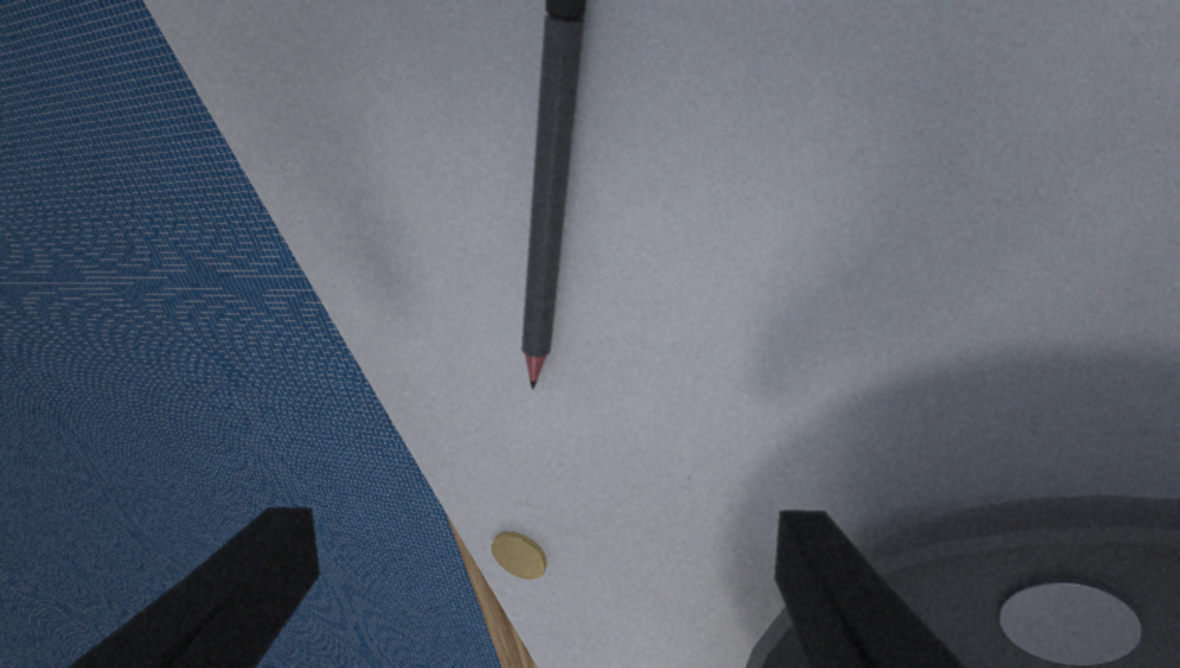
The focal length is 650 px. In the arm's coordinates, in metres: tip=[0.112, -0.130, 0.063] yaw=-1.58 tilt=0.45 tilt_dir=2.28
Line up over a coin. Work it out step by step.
Coin: pixel (519, 555)
Going straight down, the gripper lands at: (641, 369)
Error right in the picture ≈ -0.037 m
Error up in the picture ≈ -0.078 m
Picture right, in the arm's axes = (cos(yaw), sin(yaw)) = (cos(-1.58), sin(-1.58)) = (-0.009, -1.000)
Picture up, in the arm's axes = (-sin(yaw), cos(yaw)) = (1.000, -0.009)
Move = error right · picture right + error up · picture up = -0.037 · (-0.009, -1.000) + (-0.078) · (1.000, -0.009) = (-0.078, 0.038) m
Target = tip + move = (0.112, -0.130) + (-0.078, 0.038) = (0.034, -0.092) m
Distance to move = √((-0.078)² + 0.038²) = 0.087 m
Lined up to begin with (within 0.02 m)? 0.087 ≥ 0.02, so no
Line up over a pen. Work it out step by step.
Pen: pixel (551, 174)
Going straight down, the gripper lands at: (641, 369)
Error right in the picture ≈ -0.018 m
Error up in the picture ≈ 0.048 m
Picture right, in the arm's axes = (cos(yaw), sin(yaw)) = (cos(-1.58), sin(-1.58)) = (-0.009, -1.000)
Picture up, in the arm's axes = (-sin(yaw), cos(yaw)) = (1.000, -0.009)
Move = error right · picture right + error up · picture up = -0.018 · (-0.009, -1.000) + 0.048 · (1.000, -0.009) = (0.048, 0.018) m
Target = tip + move = (0.112, -0.130) + (0.048, 0.018) = (0.160, -0.112) m
Distance to move = √(0.048² + 0.018²) = 0.051 m
Lined up to begin with (within 0.02 m)? 0.051 ≥ 0.02, so no
